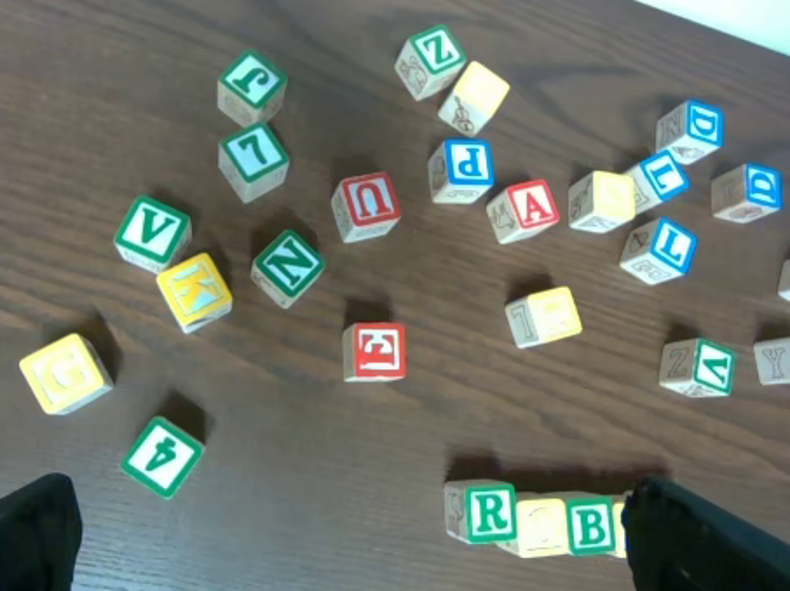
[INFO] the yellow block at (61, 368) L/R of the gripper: left
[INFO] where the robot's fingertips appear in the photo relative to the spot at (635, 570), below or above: above
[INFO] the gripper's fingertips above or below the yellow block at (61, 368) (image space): below
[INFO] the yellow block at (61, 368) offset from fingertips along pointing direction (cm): 16.2
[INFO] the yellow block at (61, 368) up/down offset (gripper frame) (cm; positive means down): 7.6
